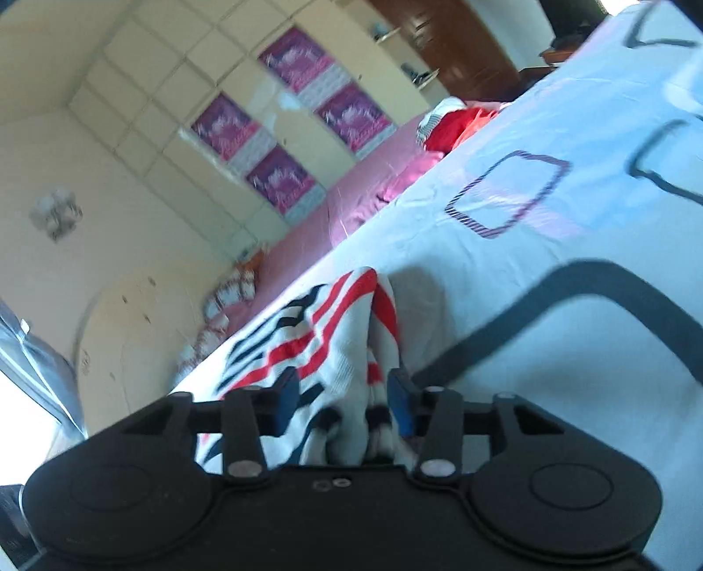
Estimate the distance that separates the spot at pixel column 316, row 214 and the spot at pixel column 601, row 251. Measure in m. Leave out the unit. 1.97
How much distance separates the camera from the spot at pixel column 316, row 214, in m? Leave out the unit. 2.03
Which is at less depth: the spot at pixel column 487, row 222 or the spot at pixel column 601, row 251? spot at pixel column 601, row 251
